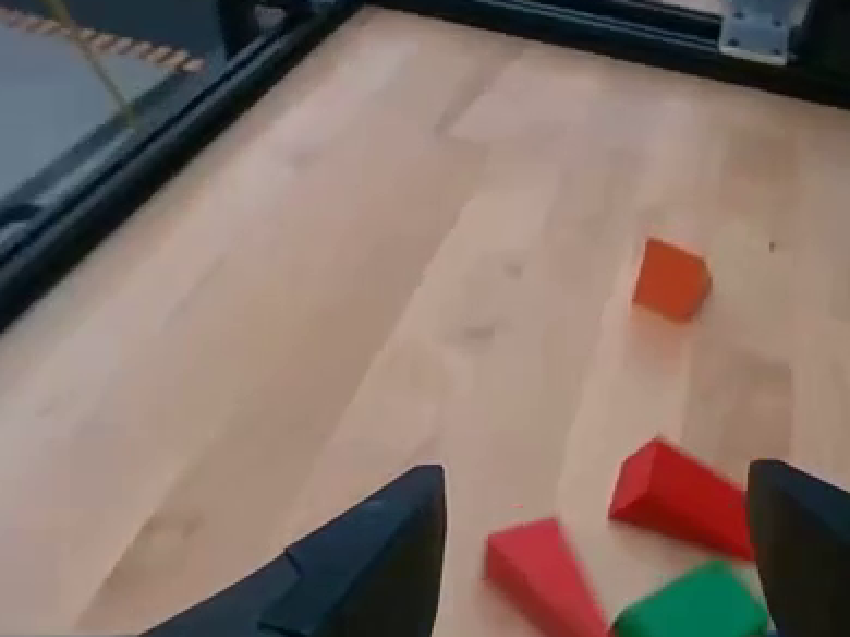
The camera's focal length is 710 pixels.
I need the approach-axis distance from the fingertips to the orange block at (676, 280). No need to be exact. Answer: The orange block at (676, 280) is 243mm ahead.
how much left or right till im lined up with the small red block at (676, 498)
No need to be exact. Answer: Just about 45mm to the right.
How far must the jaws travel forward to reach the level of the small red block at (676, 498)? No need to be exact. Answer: That'd be 140mm.
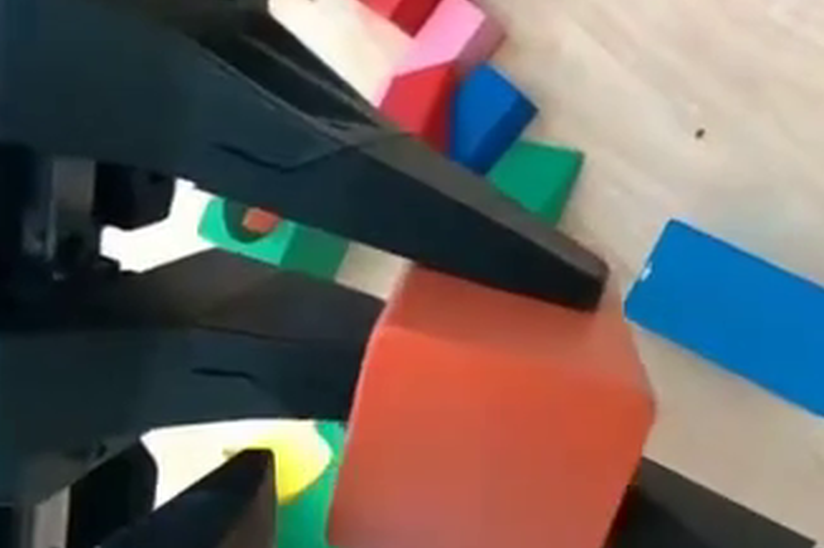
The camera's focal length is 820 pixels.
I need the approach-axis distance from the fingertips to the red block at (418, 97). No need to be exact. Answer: The red block at (418, 97) is 214mm ahead.
